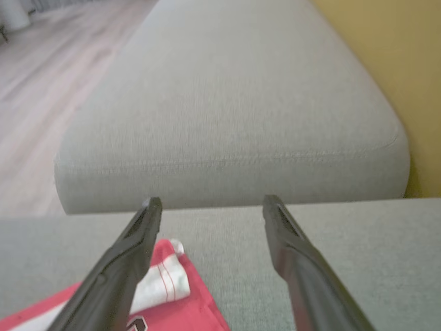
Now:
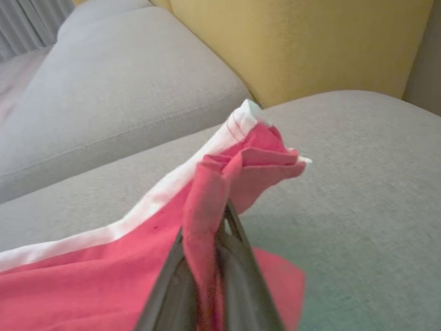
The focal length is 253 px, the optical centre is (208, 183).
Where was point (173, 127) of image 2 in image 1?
[295, 169]
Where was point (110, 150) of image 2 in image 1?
[206, 176]
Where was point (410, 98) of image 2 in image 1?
out of view
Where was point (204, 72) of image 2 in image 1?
[352, 97]
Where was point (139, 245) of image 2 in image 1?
out of view
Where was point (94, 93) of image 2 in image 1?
[202, 90]
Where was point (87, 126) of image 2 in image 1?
[186, 136]
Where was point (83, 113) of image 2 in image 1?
[185, 116]
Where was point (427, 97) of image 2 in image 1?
out of view
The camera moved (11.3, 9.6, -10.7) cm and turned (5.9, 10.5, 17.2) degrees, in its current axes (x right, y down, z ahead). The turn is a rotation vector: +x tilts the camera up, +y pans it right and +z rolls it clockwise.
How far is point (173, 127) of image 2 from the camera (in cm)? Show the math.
Same point in image 1: (295, 169)
Lens distortion: small
Corrected for the turn = (295, 169) rotated by (-5.9, -10.5, -17.2) degrees = (242, 178)
Parallax in x = 242 - 173 = 69 px
Pixels from centre = 242 - 208 = 34 px
Depth = (focal length * move right - pixels from centre * move ahead) / parallax = (253 * 11.3 - 34 * (-10.7)) / 69 = (2858.9 - (-363.8)) / 69 = 3222.7 / 69 = 46.7 cm
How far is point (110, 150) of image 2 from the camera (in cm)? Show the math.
Same point in image 1: (206, 176)
Lens distortion: small
Corrected for the turn = (206, 176) rotated by (-5.9, -10.5, -17.2) degrees = (162, 210)
Parallax in y = 210 - 150 = 60 px
Pixels from centre = 210 - 183 = 27 px
Depth = (focal length * move down - pixels from centre * move ahead) / parallax = (253 * 9.6 - 27 * (-10.7)) / 60 = (2428.8 - (-288.9)) / 60 = 2717.7 / 60 = 45.3 cm
